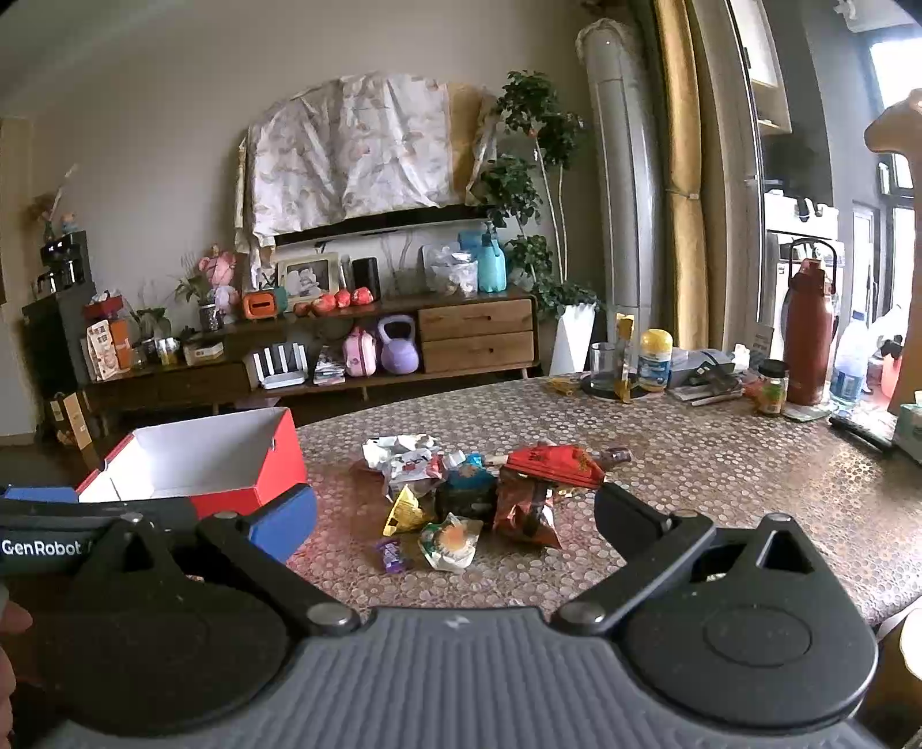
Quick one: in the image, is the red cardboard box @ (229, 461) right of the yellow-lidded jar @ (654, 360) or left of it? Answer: left
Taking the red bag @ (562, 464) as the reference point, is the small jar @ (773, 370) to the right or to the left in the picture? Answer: right
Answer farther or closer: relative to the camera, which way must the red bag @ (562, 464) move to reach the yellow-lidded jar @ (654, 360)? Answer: farther
